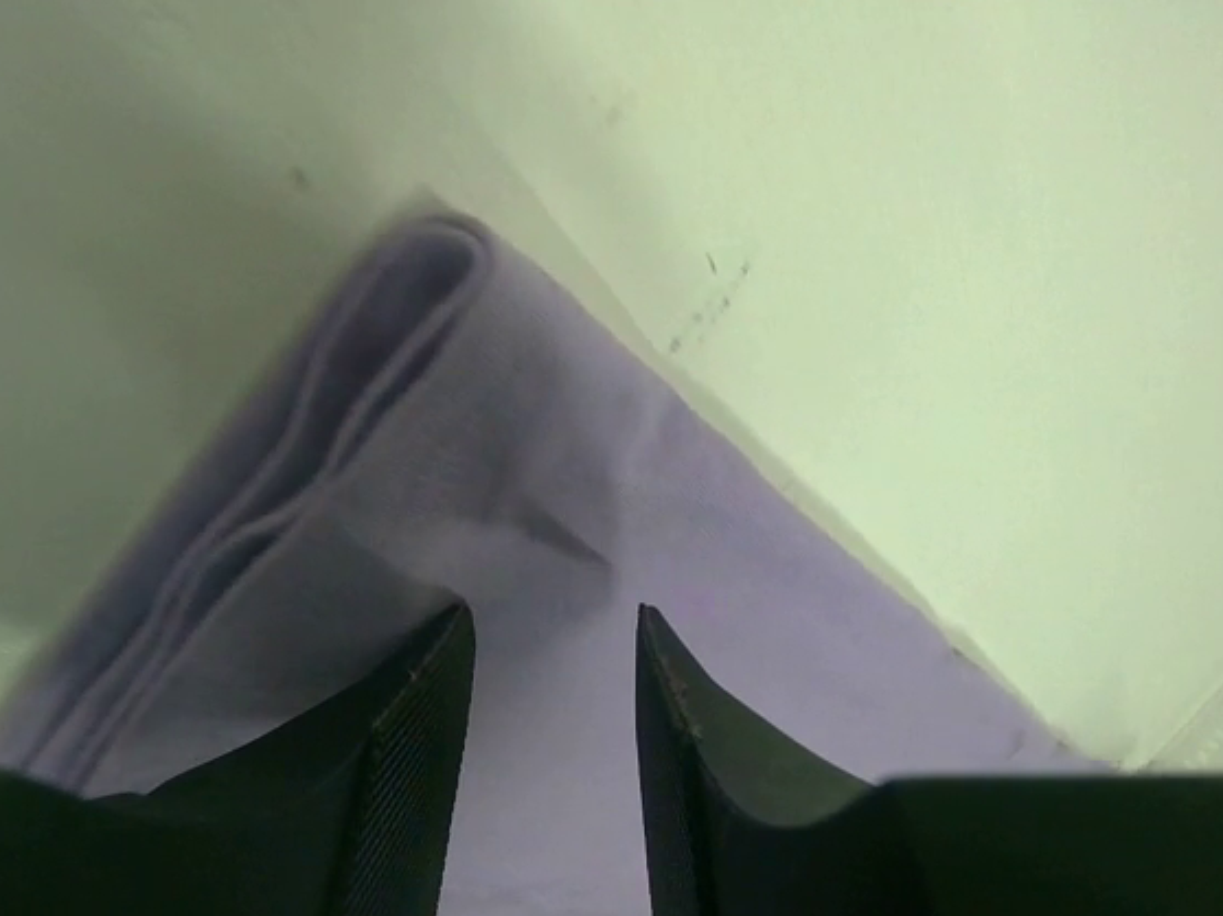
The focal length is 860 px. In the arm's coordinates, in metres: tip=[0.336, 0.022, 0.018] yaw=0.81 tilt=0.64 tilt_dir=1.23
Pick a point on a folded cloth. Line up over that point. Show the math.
Folded cloth: at (540, 461)
Going straight down, the gripper lands at: (518, 587)
Error right in the image ≈ 0.005 m
Error up in the image ≈ 0.025 m
Image right, in the arm's axes = (cos(yaw), sin(yaw)) = (cos(0.81), sin(0.81)) = (0.689, 0.724)
Image up, in the arm's axes = (-sin(yaw), cos(yaw)) = (-0.724, 0.689)
Move = error right × image right + error up × image up = 0.005 × (0.689, 0.724) + 0.025 × (-0.724, 0.689) = (-0.015, 0.021) m
Goal = tip + move = (0.336, 0.022) + (-0.015, 0.021) = (0.321, 0.043) m
Length of the move = √((-0.015)² + 0.021²) = 0.026 m
Lined up to begin with (within 0.02 m)? 0.026 ≥ 0.02, so no
